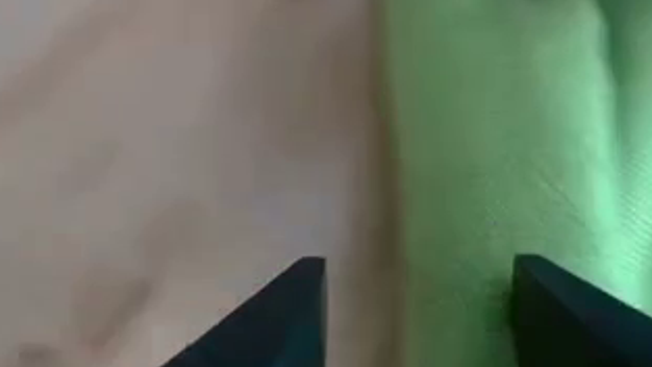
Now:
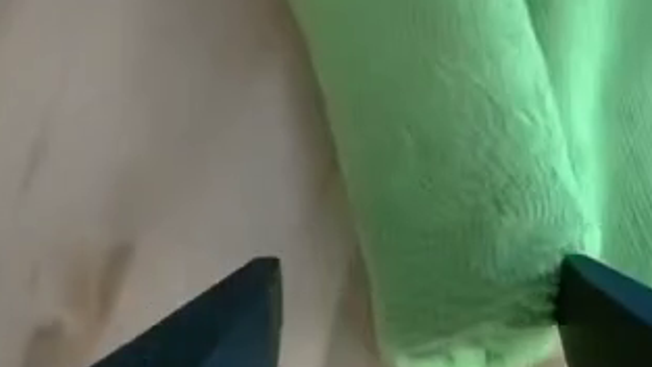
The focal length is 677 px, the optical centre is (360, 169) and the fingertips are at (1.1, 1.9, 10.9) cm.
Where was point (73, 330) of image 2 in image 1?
[69, 363]
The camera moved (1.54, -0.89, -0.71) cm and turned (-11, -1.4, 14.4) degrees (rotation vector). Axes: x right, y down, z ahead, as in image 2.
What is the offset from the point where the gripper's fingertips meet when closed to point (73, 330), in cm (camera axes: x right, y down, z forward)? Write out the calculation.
Match in image 1: (69, 363)
Lens distortion: small
Corrected for the turn = (69, 363) rotated by (11, 1.4, -14.4) degrees = (139, 288)
Disparity in x = 139 - 73 = 66 px
Pixels from centre = 139 - 360 = -221 px
Depth = (focal length * move right - pixels from centre * move ahead) / disparity = (677 * 1.54 - (-221) * (-0.71)) / 66 = (1042.58 - 156.91) / 66 = 885.67 / 66 = 13.4 cm
Right of the camera = (x - centre x) * depth / focal length = (73 - 360) * 13.4 / 677 = -5.7 cm
Down from the camera = (y - centre y) * depth / focal length = (330 - 169) * 13.4 / 677 = 3.2 cm
From the fingertips = (right, down, depth) - fingertips = (-5.7, 3.2, 13.4) - (1.1, 1.9, 10.9) = (-6.8, 1.3, 2.5) cm
Between the fingers? no
